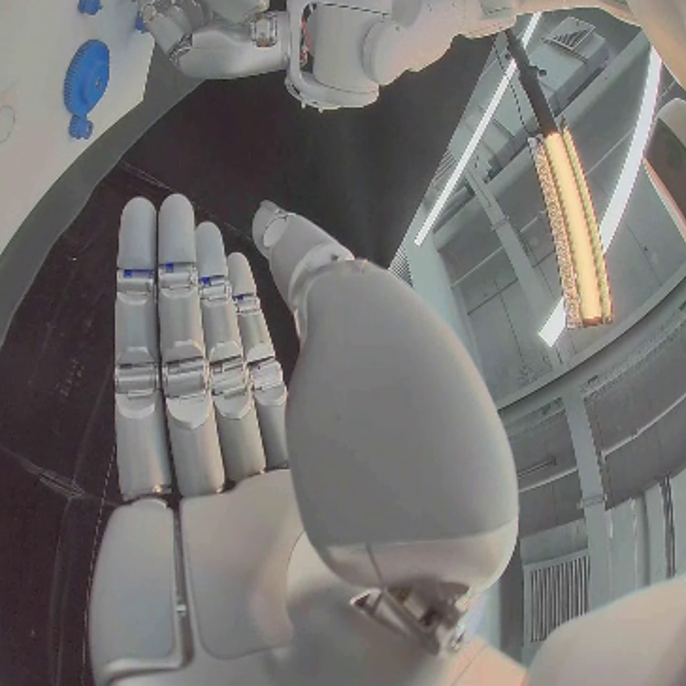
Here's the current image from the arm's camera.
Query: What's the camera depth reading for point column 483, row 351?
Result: about 2.54 m
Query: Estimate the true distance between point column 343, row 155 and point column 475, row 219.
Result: about 2.30 m
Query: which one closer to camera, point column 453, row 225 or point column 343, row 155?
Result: point column 343, row 155
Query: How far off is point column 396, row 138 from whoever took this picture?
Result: about 1.09 m
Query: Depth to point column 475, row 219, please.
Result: about 2.66 m
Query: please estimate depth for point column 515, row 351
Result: about 2.30 m
